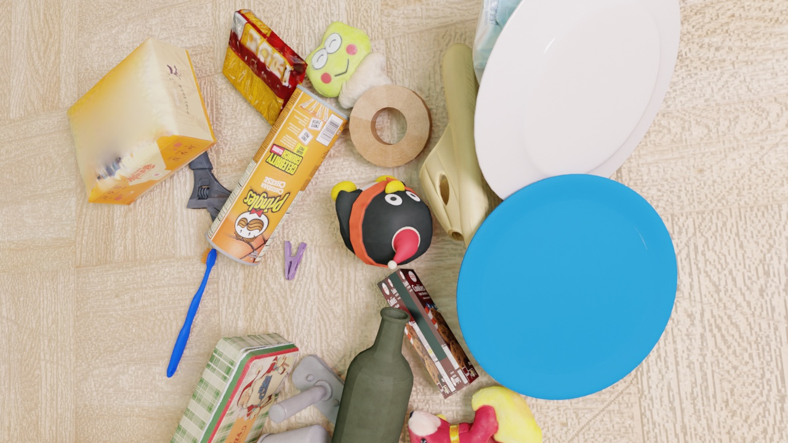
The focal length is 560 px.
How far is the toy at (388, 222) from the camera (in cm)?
61.5
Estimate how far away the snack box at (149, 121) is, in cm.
74.9
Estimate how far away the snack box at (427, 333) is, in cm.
62.2
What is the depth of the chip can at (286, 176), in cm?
69.0
